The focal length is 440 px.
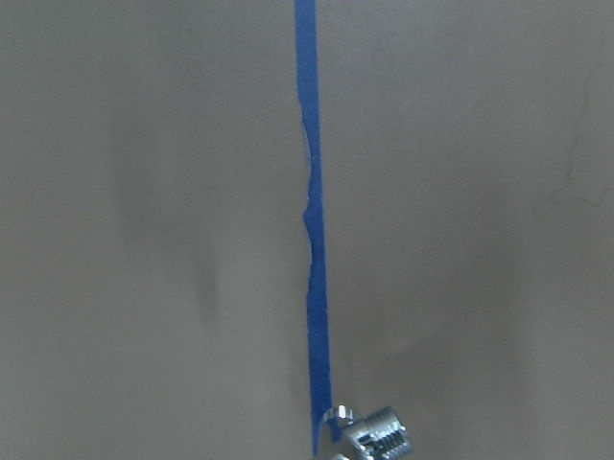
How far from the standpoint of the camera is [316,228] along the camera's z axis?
0.209m

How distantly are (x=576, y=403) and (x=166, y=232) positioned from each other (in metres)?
0.207

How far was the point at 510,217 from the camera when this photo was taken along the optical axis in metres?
0.203

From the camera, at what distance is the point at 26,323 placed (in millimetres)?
220

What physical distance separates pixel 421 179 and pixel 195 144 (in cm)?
10.9

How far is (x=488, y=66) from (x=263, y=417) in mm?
195

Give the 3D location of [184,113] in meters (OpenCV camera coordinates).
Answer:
(-0.059, -0.055, 0.213)

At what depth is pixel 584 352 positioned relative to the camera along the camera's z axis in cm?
20.2

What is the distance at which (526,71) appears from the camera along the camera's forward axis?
202mm

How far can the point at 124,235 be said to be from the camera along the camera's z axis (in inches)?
8.48

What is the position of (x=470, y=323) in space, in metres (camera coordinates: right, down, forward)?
(0.076, 0.044, 0.205)

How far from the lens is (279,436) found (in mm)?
210

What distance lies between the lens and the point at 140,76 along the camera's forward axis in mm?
214

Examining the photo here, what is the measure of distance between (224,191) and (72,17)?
0.114 meters

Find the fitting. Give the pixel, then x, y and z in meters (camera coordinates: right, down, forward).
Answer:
[376, 441], at (0.026, 0.081, 0.167)
